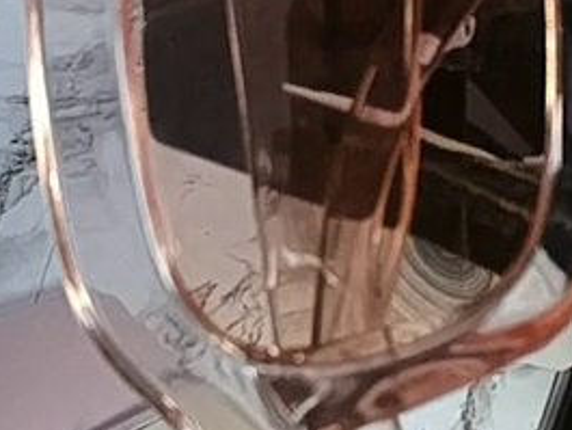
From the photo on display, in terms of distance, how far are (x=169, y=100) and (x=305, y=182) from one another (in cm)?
1.6

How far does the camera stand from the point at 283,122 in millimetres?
73

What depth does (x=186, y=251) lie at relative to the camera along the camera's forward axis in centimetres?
7.4

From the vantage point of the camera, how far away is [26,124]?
1.273 feet

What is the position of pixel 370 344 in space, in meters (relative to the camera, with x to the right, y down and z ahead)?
(0.009, 0.014, 0.076)

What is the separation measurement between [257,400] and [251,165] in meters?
0.025

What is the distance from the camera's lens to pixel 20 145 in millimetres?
379

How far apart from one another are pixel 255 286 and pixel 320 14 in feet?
0.092

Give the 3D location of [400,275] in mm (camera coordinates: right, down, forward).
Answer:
(12, 6, 74)

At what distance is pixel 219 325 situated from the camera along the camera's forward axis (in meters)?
0.075

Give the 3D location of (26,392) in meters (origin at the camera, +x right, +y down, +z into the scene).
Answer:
(-0.105, 0.070, 0.276)

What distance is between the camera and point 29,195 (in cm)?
36.5

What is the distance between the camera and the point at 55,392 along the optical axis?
0.922 feet

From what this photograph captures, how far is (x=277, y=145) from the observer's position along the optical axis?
0.241 ft

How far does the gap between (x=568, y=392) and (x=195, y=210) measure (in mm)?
450

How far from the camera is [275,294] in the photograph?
0.247 ft
